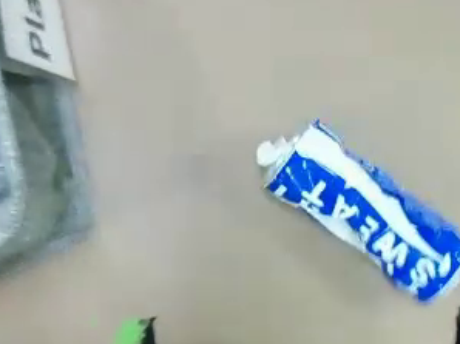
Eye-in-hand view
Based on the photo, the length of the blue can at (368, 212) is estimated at 13.5 centimetres.
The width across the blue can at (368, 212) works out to 4.6 centimetres.
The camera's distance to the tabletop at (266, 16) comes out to 36.4 centimetres.
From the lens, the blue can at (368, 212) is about 30.6 centimetres away.
